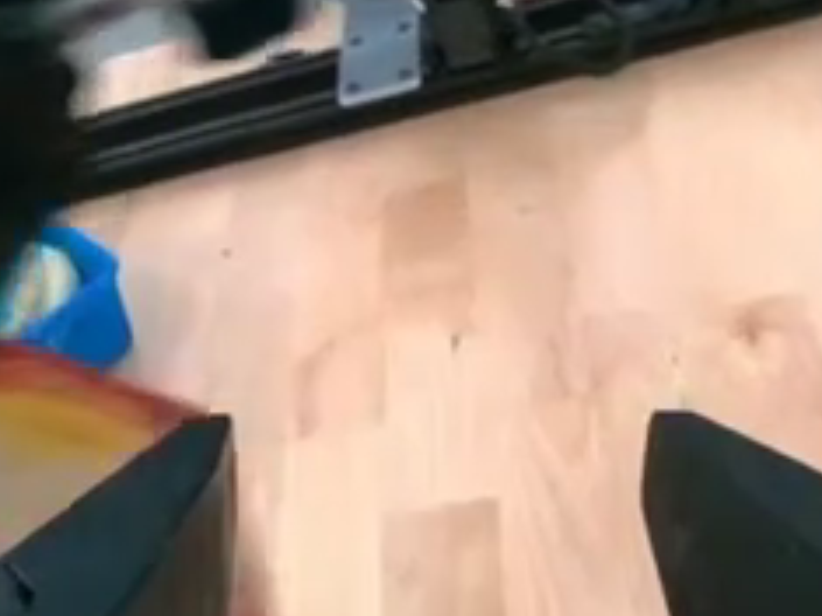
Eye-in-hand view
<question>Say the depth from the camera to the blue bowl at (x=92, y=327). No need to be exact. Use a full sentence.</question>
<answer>By my estimate, the blue bowl at (x=92, y=327) is 568 millimetres from the camera.</answer>
